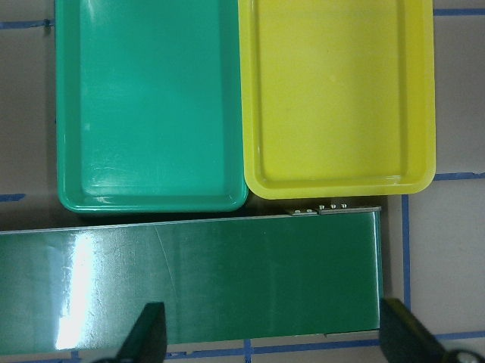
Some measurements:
[request] Is the green tray at pixel column 150, row 138 on the left or right of the gripper as seen in the photo?
[reply] Left
[request] From the wrist camera, does the yellow tray at pixel column 337, row 72 show up left or right of the gripper?
[reply] Right
[request] To aim the TCP right at the green tray at pixel column 150, row 138, is that up or down in the image?
[reply] Up
[request] What advance is still needed to bring the fingertips level with the yellow tray at pixel column 337, row 72? Answer in cm. Roughly is fine.
[reply] 36cm
[request] If I want the jaws centered on the yellow tray at pixel column 337, row 72 vertically in the wrist view, how far up or down do I go? Answer in cm. Roughly is fine.
[reply] Up 18cm
[request] remaining fingertip advance to the green tray at pixel column 150, row 138? Answer in cm. Roughly is fine.
[reply] 34cm
